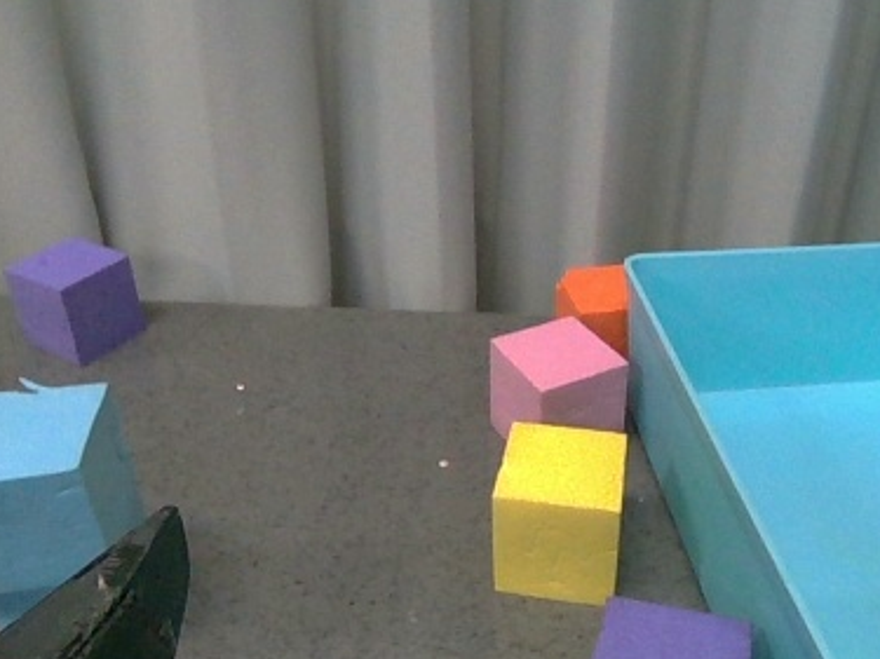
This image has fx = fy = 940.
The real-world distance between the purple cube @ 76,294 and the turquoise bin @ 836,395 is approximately 50 cm.
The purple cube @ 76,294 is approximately 9 cm in width.
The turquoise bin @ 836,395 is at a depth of 60 cm.
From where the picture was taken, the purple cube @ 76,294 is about 62 cm away.
